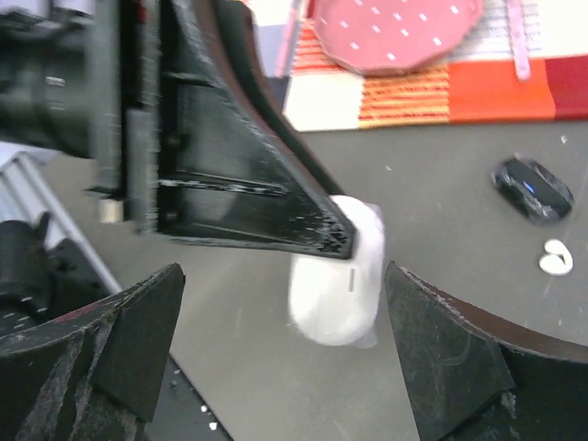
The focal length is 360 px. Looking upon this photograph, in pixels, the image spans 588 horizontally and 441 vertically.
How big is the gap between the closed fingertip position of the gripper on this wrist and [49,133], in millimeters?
117

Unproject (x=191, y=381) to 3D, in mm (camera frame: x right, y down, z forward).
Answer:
(-97, 149, 338)

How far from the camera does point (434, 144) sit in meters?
0.366

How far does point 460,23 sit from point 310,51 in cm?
17.7

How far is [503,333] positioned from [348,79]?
15.74 inches

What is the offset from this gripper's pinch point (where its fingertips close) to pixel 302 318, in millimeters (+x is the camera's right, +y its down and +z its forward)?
(8, 22, 11)

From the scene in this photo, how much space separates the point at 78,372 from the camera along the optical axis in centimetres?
7.4

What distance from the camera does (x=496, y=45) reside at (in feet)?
1.272

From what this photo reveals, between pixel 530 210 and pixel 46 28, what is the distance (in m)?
0.343

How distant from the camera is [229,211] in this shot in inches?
5.85

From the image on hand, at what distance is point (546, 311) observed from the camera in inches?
11.12

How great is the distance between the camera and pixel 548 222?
1.010ft

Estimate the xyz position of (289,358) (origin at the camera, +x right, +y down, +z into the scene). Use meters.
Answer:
(-0.004, 0.121, 0.322)

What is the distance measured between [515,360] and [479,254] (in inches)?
10.89

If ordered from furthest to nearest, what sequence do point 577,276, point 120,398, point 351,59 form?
point 351,59 → point 577,276 → point 120,398

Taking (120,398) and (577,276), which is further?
(577,276)

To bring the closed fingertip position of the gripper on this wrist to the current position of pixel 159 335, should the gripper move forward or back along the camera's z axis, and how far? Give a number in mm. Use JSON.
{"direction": "back", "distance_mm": 29}

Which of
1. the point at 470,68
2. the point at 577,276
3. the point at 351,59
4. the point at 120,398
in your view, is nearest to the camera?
the point at 120,398

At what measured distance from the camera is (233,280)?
36.8 centimetres

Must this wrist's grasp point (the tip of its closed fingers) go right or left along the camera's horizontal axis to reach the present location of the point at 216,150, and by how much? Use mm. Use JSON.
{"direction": "left", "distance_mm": 27}

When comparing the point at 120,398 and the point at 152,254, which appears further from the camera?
the point at 152,254

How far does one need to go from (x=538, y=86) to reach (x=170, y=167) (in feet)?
1.241

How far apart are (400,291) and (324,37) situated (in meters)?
0.411

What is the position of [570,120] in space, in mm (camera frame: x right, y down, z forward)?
(262, -97, 337)

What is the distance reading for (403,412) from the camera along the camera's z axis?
28.2 cm

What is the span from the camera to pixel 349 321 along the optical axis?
0.154 meters

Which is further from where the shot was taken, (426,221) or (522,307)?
(426,221)
